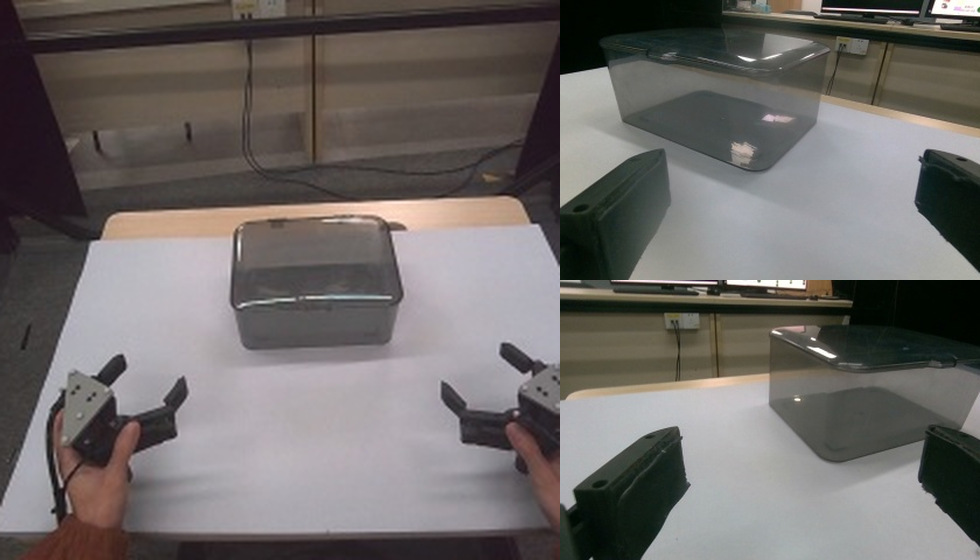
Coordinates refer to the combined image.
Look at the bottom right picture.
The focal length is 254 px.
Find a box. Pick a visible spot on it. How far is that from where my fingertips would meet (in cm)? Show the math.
Where the fingertips would meet: pixel (798, 437), depth ≈ 11.4 cm
Box: pixel (872, 390), depth ≈ 22.5 cm
Ahead = object depth − fingertip depth = 22.5 − 11.4 = 11.1 cm
Right of the fingertips ≈ 7.6 cm
Down from the fingertips ≈ -3.4 cm
Total distance = √(ahead² + right² + down²) = √(11.1² + 7.6² + (-3.4)²) = 13.9 cm
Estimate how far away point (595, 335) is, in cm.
117.6
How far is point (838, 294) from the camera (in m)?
2.025
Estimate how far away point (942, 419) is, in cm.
29.8
